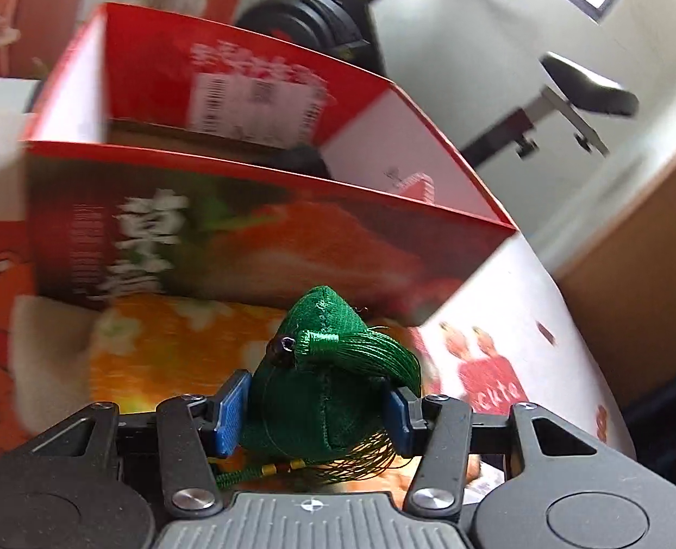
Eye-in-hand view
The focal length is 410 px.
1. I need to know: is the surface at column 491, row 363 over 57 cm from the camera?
No
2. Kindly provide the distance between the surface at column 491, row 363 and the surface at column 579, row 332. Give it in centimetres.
About 26.7 cm, straight-line.
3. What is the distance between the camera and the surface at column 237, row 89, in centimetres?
The surface at column 237, row 89 sits about 34.2 cm away.
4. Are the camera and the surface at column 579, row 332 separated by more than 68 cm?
No
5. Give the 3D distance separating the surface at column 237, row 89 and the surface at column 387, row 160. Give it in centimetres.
Estimated: 15.6 cm.
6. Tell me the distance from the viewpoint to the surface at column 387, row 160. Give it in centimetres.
Maybe 37.4 cm.
